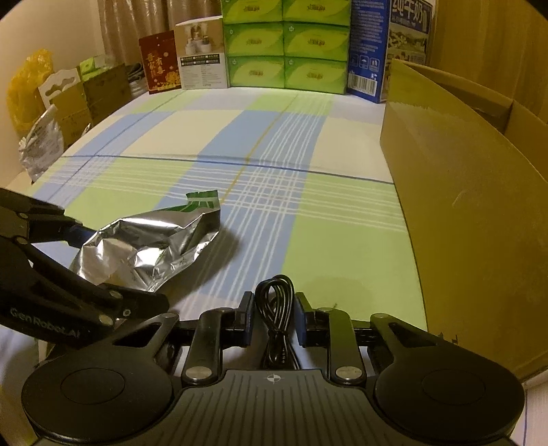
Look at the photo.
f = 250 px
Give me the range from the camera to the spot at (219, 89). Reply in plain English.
I'd estimate 0.530 metres.
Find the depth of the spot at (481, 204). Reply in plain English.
0.101 metres or so.
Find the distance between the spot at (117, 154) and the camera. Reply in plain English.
0.344 metres, roughly.
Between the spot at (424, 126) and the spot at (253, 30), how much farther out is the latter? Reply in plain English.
By about 0.239 metres.
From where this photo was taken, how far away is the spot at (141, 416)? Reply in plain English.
Roughly 0.038 metres.
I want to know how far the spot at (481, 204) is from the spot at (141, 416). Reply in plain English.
My estimate is 0.159 metres.
